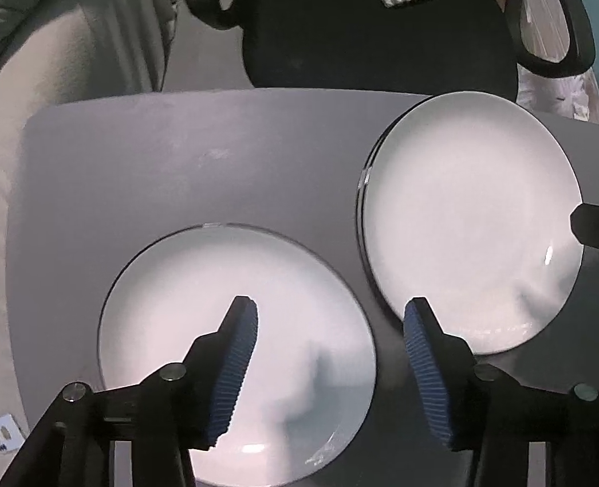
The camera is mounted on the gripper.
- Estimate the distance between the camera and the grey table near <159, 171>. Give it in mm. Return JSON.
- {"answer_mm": 234}
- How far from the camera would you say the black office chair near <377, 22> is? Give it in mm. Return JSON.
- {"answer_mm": 465}
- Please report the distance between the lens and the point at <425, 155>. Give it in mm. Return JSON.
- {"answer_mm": 206}
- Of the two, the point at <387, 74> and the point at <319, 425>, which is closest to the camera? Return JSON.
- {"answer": "point at <319, 425>"}
